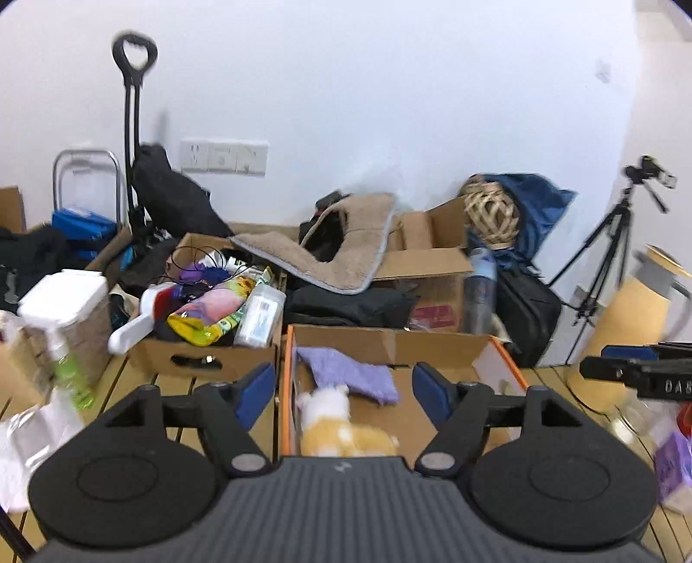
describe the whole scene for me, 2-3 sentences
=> Several cardboard boxes full of mixed items sit on a wooden slatted floor in front of a white wall. The nearest open box holds a plush toy and a lilac cloth, with bags, bottles and a beige mat piled around and behind it. A tripod and a yellowish jug stand on the right, and a black gripper reaches in from the bottom.
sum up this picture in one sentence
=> A black two-fingered gripper faces open cardboard boxes and assorted household clutter on a wooden slatted floor against a white wall.
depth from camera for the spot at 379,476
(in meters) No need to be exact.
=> 0.06 meters
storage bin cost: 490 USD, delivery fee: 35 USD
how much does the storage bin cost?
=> The storage bin costs 490 USD.
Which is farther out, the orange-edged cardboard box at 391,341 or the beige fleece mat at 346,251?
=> the beige fleece mat
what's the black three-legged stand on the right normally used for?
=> Holding a camera steady
